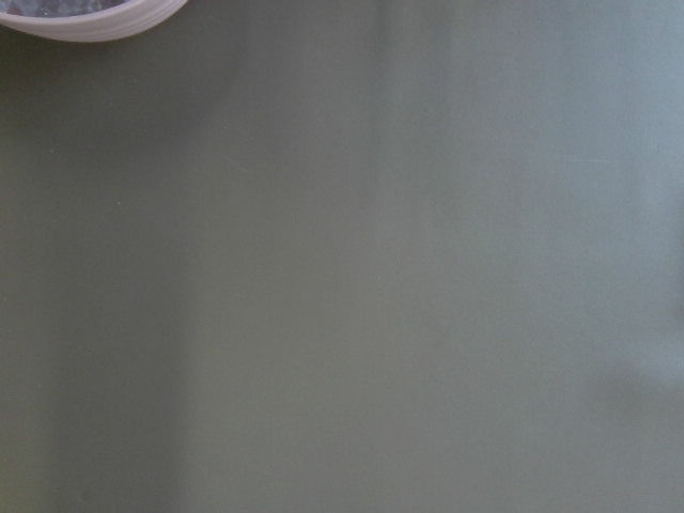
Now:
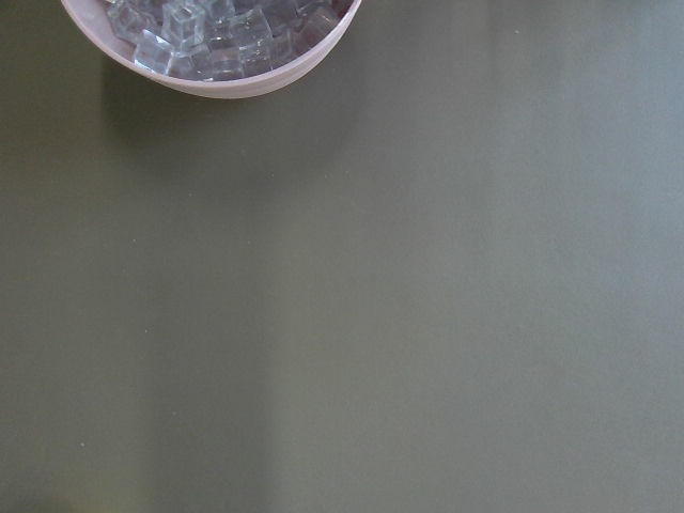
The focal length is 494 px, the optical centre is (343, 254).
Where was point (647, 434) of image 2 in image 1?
[529, 393]
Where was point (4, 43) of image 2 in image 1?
out of view
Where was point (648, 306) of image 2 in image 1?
[532, 267]
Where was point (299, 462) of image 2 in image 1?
[177, 432]
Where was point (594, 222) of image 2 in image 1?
[482, 184]
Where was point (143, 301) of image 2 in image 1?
[1, 267]
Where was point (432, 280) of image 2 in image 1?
[317, 243]
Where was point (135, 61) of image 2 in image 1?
out of view
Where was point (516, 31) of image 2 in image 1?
out of view
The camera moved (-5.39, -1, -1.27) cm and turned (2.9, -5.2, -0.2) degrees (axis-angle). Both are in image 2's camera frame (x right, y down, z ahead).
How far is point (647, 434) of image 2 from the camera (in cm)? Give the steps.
Same point in image 1: (529, 393)
Lens distortion: small
Corrected for the turn = (529, 393) rotated by (-2.9, 5.2, 0.2) degrees = (585, 427)
Shift in x = 585 − 647 = -62 px
Pixels from centre = 585 − 343 = 242 px
Depth = (focal length × move right − pixels from centre × move ahead) / shift = (494 × (-5.39) − 242 × (-1.27)) / (-62) = (-2662.66 − (-307.34)) / (-62) = -2355.32 / (-62) = 38.0 cm
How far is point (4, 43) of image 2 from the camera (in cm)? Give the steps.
Same point in image 1: out of view, so can't triangulate
Depth by eye ≈ 37.8 cm
